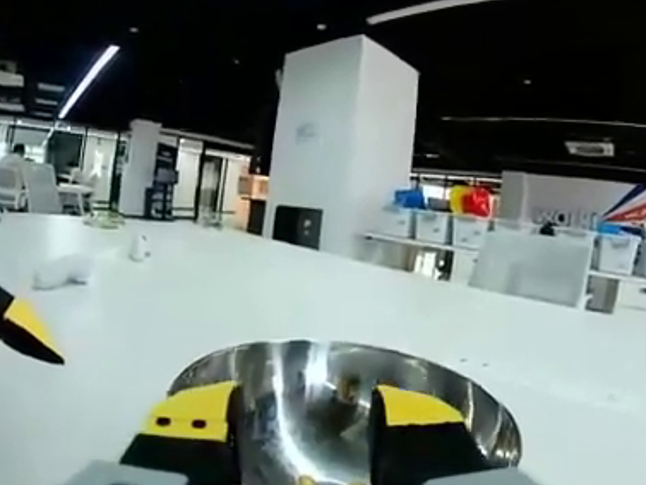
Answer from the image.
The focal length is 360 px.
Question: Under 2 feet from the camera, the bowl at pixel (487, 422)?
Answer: Yes

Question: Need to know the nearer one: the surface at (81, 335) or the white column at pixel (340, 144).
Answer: The surface at (81, 335)

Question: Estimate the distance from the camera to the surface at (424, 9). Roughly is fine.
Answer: 8 feet

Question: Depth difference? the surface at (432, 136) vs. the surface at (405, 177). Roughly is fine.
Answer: 7 feet

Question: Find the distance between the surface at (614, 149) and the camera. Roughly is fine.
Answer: 15 feet

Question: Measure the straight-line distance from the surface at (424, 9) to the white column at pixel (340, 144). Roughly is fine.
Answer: 5 feet

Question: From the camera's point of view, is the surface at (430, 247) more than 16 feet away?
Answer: No

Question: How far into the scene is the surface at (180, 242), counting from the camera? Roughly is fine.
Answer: 4 feet

